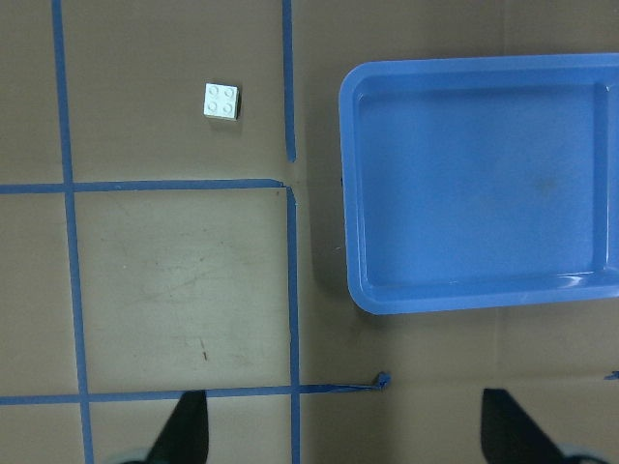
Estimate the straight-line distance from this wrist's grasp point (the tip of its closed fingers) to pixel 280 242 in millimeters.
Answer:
351

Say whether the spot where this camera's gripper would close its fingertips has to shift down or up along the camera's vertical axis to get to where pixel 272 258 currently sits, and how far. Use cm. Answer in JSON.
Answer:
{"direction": "up", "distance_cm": 3.0}

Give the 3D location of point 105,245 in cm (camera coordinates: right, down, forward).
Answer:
(-22.7, 1.2, 49.5)

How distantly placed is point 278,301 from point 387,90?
0.865ft

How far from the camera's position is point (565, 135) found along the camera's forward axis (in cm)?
50.6

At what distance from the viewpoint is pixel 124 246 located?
0.497 metres

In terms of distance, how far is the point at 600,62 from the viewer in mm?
468

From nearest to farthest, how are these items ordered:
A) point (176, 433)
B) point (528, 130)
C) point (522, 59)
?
point (176, 433) < point (522, 59) < point (528, 130)

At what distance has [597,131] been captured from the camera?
0.508 meters

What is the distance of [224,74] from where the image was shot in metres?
0.484

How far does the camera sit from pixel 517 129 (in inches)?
19.78

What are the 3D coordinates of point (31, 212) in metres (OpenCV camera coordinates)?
(-0.305, -0.024, 0.487)

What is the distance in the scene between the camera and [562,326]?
0.530m

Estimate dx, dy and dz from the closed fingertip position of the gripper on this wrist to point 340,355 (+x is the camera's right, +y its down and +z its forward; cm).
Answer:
(2.1, 8.4, 36.1)

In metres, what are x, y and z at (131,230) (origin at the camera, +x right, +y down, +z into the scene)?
(-0.200, -0.004, 0.495)

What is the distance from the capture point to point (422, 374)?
1.733 ft

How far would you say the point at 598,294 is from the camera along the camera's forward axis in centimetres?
49.7

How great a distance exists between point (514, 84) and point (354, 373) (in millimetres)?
372

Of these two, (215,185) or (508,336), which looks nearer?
(215,185)

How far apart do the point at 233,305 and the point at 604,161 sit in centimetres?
45.4

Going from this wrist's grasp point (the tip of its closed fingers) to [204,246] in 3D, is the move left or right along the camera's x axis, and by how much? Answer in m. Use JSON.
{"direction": "left", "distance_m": 0.132}

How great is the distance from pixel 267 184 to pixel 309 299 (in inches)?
5.46

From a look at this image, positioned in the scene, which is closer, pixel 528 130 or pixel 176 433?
pixel 176 433

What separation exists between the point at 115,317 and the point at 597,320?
56.0 centimetres

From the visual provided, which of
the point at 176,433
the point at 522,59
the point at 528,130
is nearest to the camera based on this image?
the point at 176,433

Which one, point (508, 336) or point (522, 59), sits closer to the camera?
point (522, 59)

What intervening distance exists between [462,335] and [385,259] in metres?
0.131
